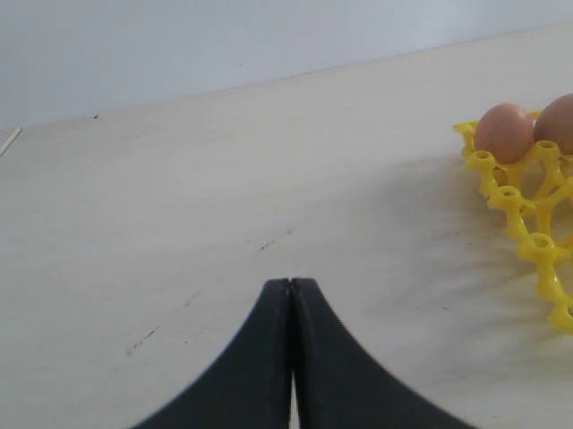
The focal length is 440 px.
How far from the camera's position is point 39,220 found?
45.3 centimetres

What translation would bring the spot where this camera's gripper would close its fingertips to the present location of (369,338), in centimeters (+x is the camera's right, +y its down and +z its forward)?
(5.3, 6.1, 16.5)

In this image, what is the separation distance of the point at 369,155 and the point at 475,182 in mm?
107

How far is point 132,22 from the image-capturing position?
1.918 feet

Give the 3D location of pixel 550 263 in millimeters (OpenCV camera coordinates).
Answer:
(160, 41, 269)

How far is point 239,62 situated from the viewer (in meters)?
0.635

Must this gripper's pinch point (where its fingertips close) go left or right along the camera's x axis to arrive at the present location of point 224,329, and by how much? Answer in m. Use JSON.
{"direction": "left", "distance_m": 0.044}

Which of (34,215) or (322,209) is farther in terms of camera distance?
(34,215)

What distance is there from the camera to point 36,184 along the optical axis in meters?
0.512

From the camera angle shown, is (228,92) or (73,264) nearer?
(73,264)

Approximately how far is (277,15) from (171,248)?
1.235ft

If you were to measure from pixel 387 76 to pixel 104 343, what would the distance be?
1.583ft

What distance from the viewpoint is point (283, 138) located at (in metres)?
0.514

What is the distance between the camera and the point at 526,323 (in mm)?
274

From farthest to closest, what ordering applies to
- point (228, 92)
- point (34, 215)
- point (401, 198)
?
point (228, 92) → point (34, 215) → point (401, 198)

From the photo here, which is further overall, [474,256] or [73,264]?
[73,264]

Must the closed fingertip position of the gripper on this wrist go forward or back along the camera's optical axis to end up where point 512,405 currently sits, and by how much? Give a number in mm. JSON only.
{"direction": "forward", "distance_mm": 119}

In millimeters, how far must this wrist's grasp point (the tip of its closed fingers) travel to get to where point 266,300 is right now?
21

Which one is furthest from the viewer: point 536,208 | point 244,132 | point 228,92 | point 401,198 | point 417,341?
point 228,92

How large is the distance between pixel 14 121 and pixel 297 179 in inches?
18.21

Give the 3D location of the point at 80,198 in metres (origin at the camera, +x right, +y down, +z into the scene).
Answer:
(-0.219, 0.004, 0.475)

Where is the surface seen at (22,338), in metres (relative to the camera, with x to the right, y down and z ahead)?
(-0.195, 0.107, 0.332)

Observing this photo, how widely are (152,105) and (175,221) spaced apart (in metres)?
0.295

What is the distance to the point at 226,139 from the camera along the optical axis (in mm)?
535

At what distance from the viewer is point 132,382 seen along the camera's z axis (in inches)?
11.28

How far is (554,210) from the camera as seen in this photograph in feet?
1.125
